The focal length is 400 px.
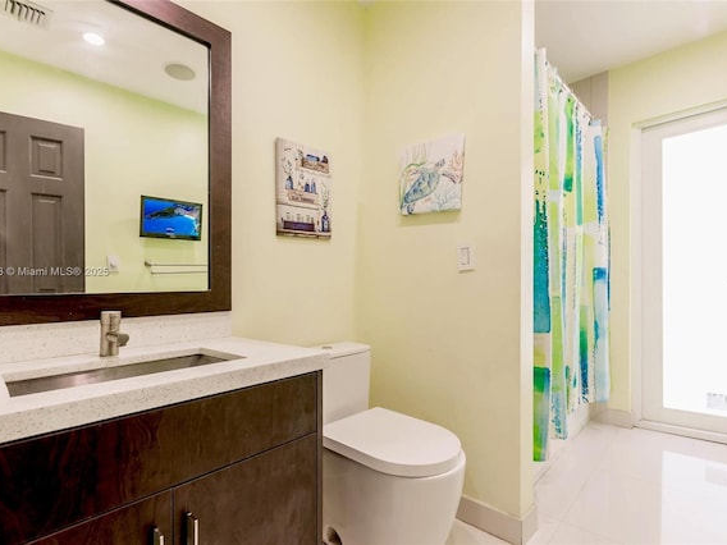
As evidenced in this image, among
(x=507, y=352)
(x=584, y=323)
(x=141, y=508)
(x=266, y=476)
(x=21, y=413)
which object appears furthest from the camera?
(x=584, y=323)

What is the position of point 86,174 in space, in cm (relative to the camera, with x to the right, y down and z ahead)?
(-82, -29, 116)

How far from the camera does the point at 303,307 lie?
181cm

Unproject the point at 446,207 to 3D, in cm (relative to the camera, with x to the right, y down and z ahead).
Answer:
(36, -28, 176)

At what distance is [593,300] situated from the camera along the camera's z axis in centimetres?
259

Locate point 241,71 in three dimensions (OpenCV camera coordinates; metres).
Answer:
(-0.48, -0.79, 1.56)

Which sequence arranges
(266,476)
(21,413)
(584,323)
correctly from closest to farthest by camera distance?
(21,413), (266,476), (584,323)

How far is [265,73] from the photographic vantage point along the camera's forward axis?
1652 mm

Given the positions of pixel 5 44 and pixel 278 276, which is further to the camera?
pixel 278 276

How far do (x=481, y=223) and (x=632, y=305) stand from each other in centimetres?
185

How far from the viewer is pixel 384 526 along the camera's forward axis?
4.31ft

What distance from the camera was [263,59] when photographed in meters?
1.64

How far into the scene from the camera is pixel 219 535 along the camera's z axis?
0.89 m

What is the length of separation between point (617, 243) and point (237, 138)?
2.67 metres

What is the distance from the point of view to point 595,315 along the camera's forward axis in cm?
259

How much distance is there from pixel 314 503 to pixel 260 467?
0.25 meters

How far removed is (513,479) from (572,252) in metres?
1.26

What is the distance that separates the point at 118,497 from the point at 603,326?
268 centimetres

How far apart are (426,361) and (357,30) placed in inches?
68.6

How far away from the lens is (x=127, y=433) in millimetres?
749

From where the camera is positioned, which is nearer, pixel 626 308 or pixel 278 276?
pixel 278 276

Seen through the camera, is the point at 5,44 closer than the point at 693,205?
Yes

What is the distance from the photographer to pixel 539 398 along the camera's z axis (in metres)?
1.74
